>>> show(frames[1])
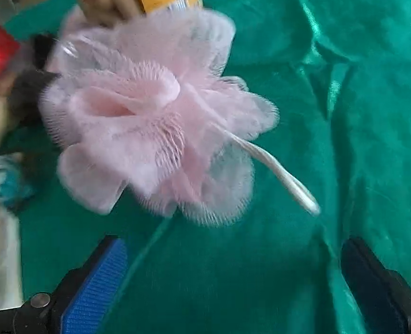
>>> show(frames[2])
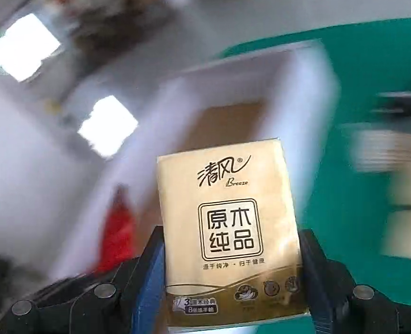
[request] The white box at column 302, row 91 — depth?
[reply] 39.2 cm
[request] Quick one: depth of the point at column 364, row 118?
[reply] 38.3 cm
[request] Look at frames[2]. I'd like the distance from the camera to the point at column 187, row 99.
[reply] 62.7 cm
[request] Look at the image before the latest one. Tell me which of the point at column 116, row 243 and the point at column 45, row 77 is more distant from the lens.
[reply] the point at column 45, row 77
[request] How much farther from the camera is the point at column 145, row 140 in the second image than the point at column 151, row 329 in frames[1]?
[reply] 46.2 cm
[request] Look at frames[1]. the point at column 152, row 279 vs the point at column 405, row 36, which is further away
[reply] the point at column 405, row 36
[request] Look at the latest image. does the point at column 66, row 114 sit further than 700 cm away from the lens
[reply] no
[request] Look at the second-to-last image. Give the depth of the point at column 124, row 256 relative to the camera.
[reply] 11.2 cm
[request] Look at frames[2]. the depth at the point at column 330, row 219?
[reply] 33.1 cm
